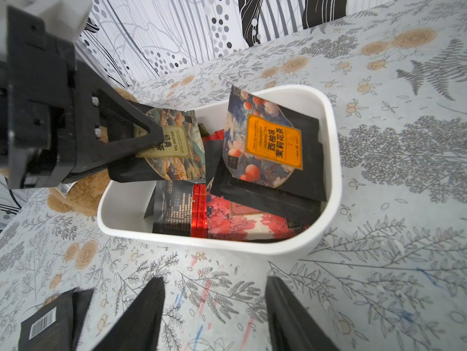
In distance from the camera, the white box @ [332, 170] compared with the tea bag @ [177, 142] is closer.
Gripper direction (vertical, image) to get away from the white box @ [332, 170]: down.
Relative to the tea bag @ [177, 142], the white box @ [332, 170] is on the right in the image.
